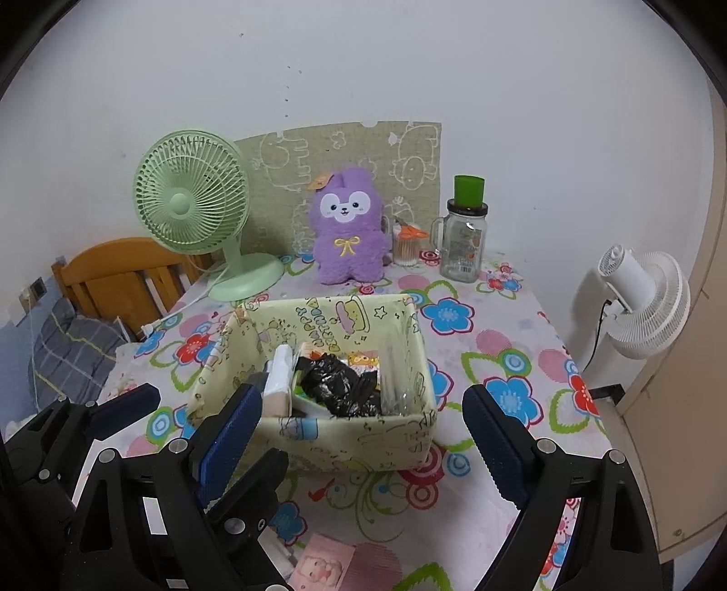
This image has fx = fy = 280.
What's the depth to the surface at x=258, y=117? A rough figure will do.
about 17 inches

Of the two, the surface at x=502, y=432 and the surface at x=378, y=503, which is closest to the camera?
the surface at x=502, y=432

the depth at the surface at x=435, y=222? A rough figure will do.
about 19 inches

